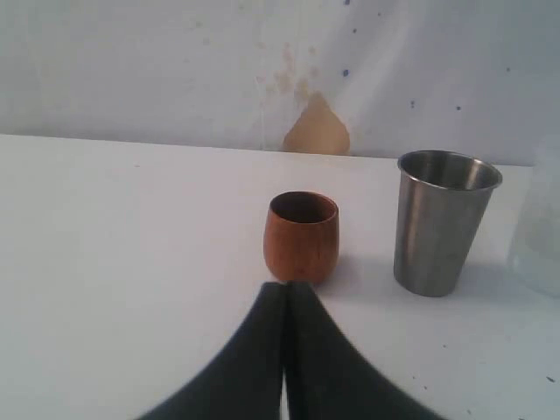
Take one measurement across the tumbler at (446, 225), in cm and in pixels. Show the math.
Actual size ≈ 13.4 cm
Endpoints: (444, 295), (450, 151)
Size in the image = √((450 - 444)² + (295 - 151)²) = 144 px
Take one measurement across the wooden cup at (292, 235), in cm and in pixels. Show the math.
Actual size ≈ 6.9 cm
Endpoints: (265, 233), (339, 240)
Size in the image = √((339 - 265)² + (240 - 233)²) = 74 px
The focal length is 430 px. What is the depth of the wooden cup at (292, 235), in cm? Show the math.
Distance from the camera = focal length × actual size / size in the image = 430 × 6.9 / 74 = 40.1 cm
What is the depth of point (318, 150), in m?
0.717
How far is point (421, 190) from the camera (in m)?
0.352
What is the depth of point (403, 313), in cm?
38.2
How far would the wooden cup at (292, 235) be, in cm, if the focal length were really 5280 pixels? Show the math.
Distance from the camera = focal length × actual size / size in the image = 5280 × 6.9 / 74 = 492.3 cm
